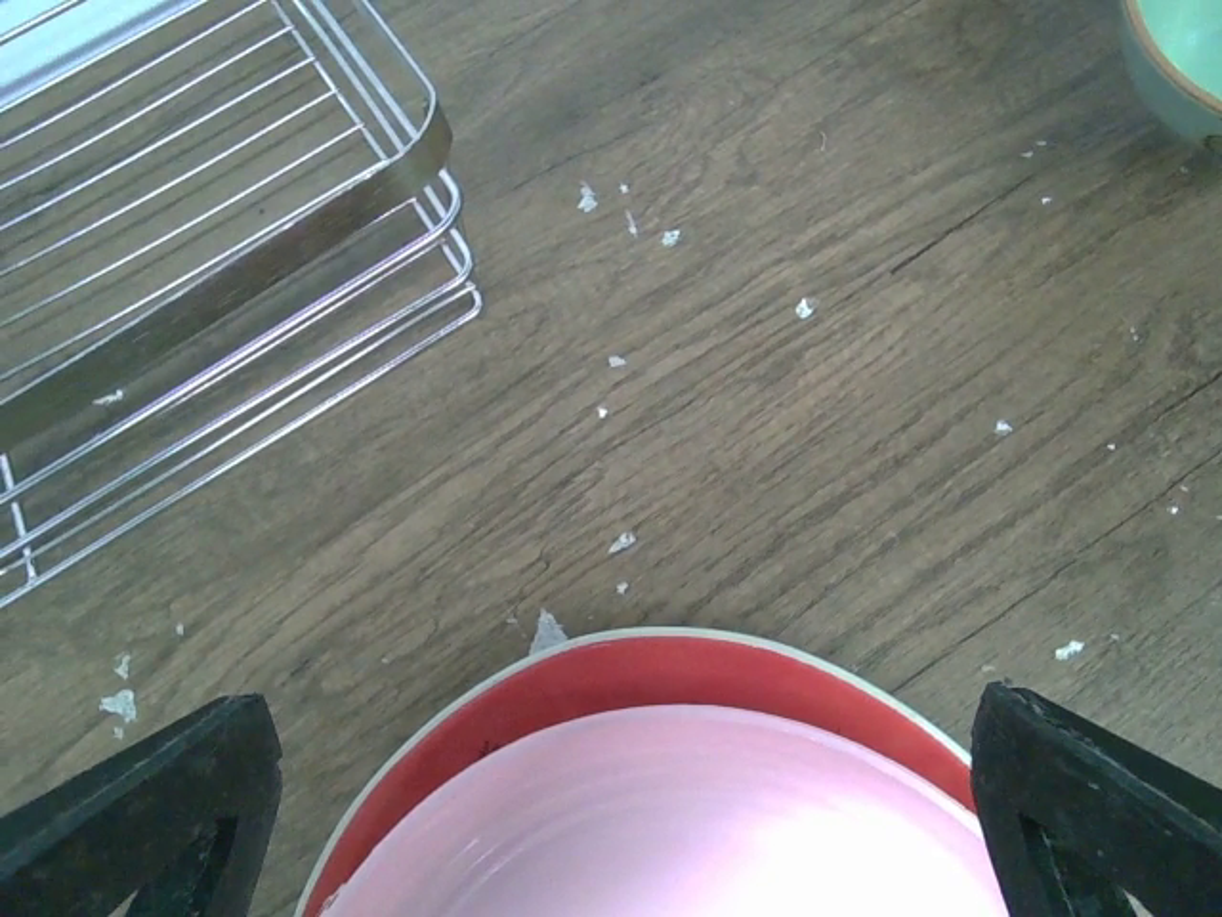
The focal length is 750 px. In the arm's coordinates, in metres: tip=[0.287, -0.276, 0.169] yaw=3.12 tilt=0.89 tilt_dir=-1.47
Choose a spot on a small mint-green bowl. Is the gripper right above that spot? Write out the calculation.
Small mint-green bowl: at (1173, 37)
Spot straight below the gripper: (685, 776)
Gap right in the image ≈ 0.187 m
Gap up in the image ≈ 0.245 m
Image right, in the arm's axes = (cos(yaw), sin(yaw)) = (cos(3.12), sin(3.12)) = (-1.000, 0.022)
Image up, in the arm's axes = (-sin(yaw), cos(yaw)) = (-0.022, -1.000)
Move = gap right * image right + gap up * image up = 0.187 * (-1.000, 0.022) + 0.245 * (-0.022, -1.000) = (-0.192, -0.241) m
Target = tip + move = (0.287, -0.276) + (-0.192, -0.241) = (0.095, -0.517) m
Length of the move = sqrt((-0.192)^2 + (-0.241)^2) = 0.308 m
Lined up (within 0.02 m)? 0.308 >= 0.02, so no
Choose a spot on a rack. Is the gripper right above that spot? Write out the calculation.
Rack: at (231, 199)
Spot straight below the gripper: (685, 776)
Gap right in the image ≈ -0.219 m
Gap up in the image ≈ 0.271 m
Image right, in the arm's axes = (cos(yaw), sin(yaw)) = (cos(3.12), sin(3.12)) = (-1.000, 0.022)
Image up, in the arm's axes = (-sin(yaw), cos(yaw)) = (-0.022, -1.000)
Move = gap right * image right + gap up * image up = -0.219 * (-1.000, 0.022) + 0.271 * (-0.022, -1.000) = (0.213, -0.276) m
Target = tip + move = (0.287, -0.276) + (0.213, -0.276) = (0.500, -0.552) m
Length of the move = sqrt(0.213^2 + (-0.276)^2) = 0.349 m
Lined up (within 0.02 m)? 0.349 >= 0.02, so no
